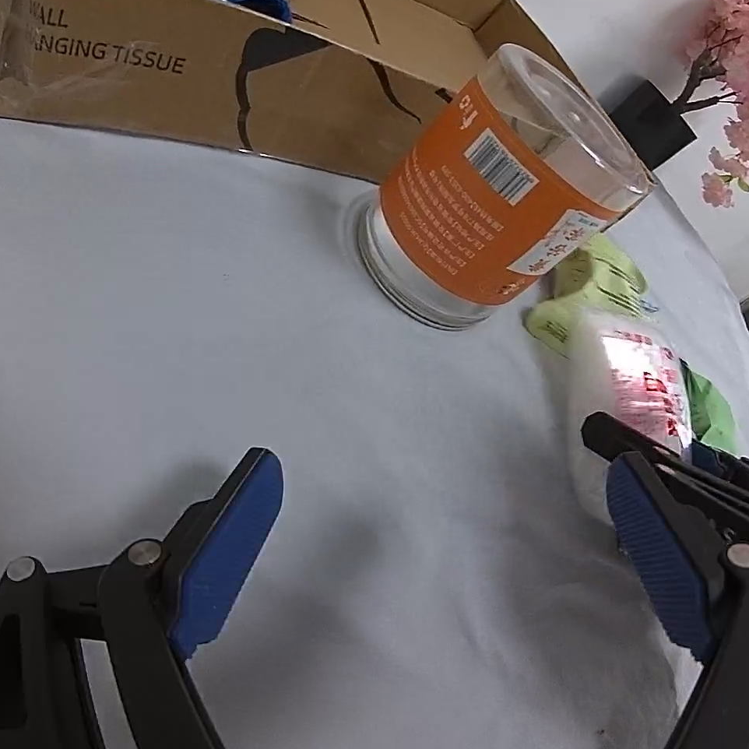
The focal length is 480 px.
[request] Find the true width of the orange label. Use mm. Digits only.
[reply] 76
[request] depth of the cardboard box
Use mm. Digits only.
[reply] 142
[request] Report the depth value at the orange label. Use mm. Digits only.
[reply] 174
[request] Between the cardboard box at [128, 72] and the orange label at [487, 204], how far is it (mm)? Digits only.
[reply] 156
